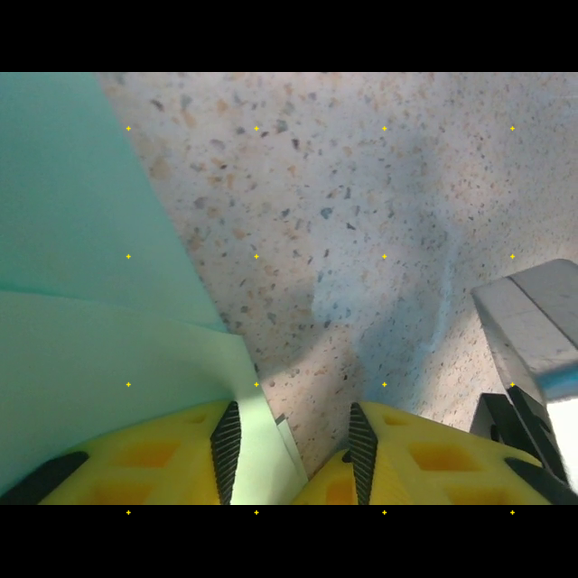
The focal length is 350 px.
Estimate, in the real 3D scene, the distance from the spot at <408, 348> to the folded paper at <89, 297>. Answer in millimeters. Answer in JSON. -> {"value_mm": 130}
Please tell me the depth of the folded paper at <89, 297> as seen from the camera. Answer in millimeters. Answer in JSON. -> {"value_mm": 63}
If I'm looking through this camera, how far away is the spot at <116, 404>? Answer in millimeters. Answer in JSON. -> {"value_mm": 69}
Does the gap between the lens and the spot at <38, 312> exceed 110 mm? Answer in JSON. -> {"value": false}
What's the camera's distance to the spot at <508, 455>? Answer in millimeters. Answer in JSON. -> {"value_mm": 62}
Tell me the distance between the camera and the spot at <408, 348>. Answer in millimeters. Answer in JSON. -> {"value_mm": 155}
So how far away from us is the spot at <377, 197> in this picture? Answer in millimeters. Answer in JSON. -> {"value_mm": 112}
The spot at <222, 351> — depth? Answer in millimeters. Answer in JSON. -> {"value_mm": 86}
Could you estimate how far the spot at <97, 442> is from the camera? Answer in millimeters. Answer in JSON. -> {"value_mm": 66}
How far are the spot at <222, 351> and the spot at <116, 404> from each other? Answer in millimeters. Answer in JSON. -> {"value_mm": 26}
